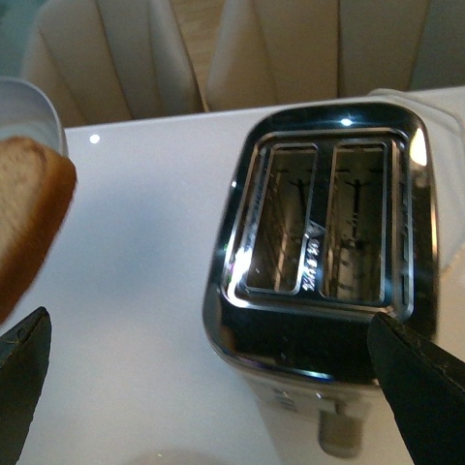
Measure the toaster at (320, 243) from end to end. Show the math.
Real size ≈ 28.4 cm
Edges: (320, 105), (320, 445)
Apparent size = 445 - 105 = 340 px
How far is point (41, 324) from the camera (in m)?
0.092
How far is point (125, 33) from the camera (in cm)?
84.9
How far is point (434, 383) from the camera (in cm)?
7.7
